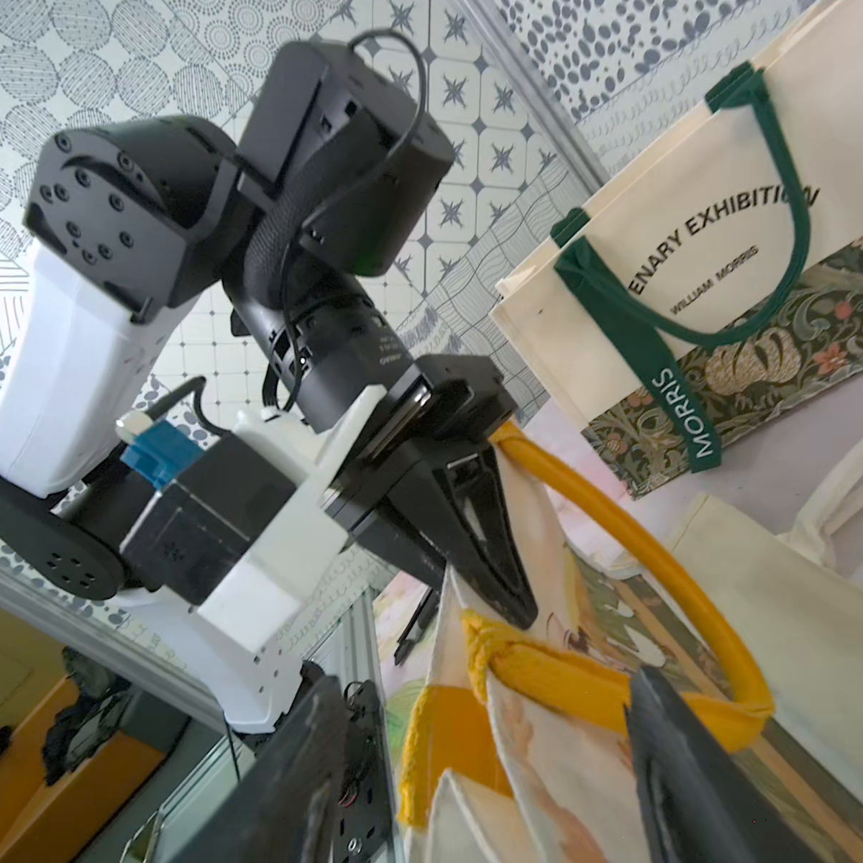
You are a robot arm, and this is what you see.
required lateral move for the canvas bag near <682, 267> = right
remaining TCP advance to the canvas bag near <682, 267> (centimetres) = 38
